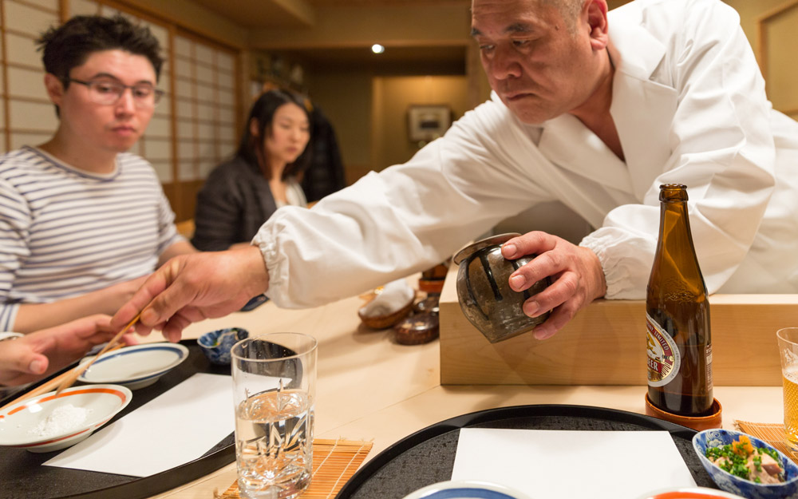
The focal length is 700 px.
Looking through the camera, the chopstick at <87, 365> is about 30.4 inches away.
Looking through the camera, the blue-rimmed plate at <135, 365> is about 34.1 inches away.
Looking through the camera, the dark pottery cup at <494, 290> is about 27.4 inches away.
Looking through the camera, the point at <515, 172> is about 43.4 inches away.
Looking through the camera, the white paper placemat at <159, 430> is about 27.6 inches away.
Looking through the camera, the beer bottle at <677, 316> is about 26.8 inches away.
